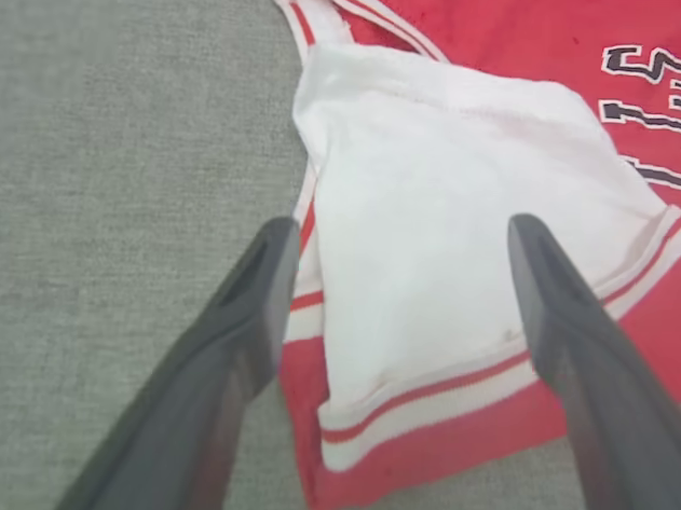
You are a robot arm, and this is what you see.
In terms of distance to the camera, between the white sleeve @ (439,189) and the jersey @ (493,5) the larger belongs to the jersey.
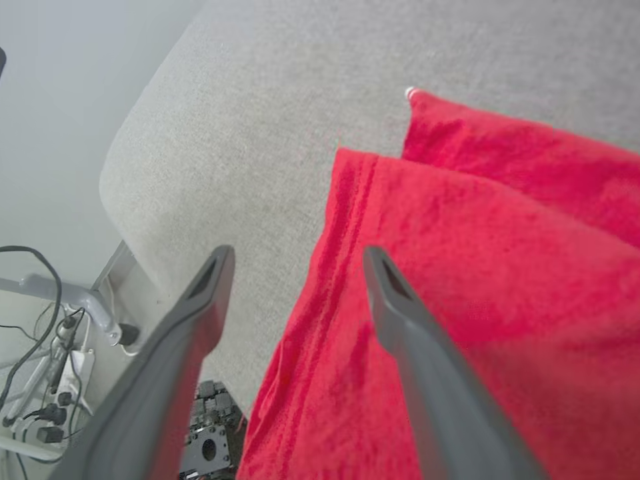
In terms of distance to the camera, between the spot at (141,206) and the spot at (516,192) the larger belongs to the spot at (141,206).
